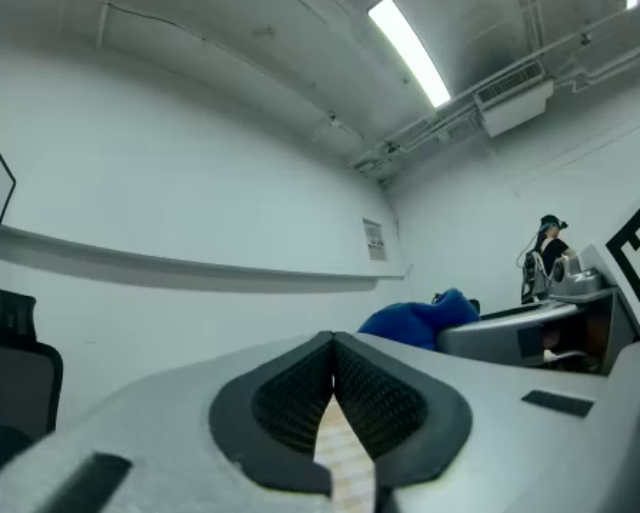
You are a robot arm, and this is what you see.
- From the camera, how far is the spot at column 427, row 276?
1: 11.92 metres 2: 2.93 metres 3: 5.91 metres
- 2: 2.93 metres
- Which has the lower depth value, the spot at column 133, row 223 or the spot at column 287, row 253?
1: the spot at column 133, row 223 2: the spot at column 287, row 253
- 1: the spot at column 133, row 223
- what depth is the spot at column 369, row 185 at
1: 3.22 metres 2: 5.10 metres
- 1: 3.22 metres
- which is nearer, the spot at column 306, row 190 or the spot at column 257, row 227
1: the spot at column 257, row 227 2: the spot at column 306, row 190
- 1: the spot at column 257, row 227
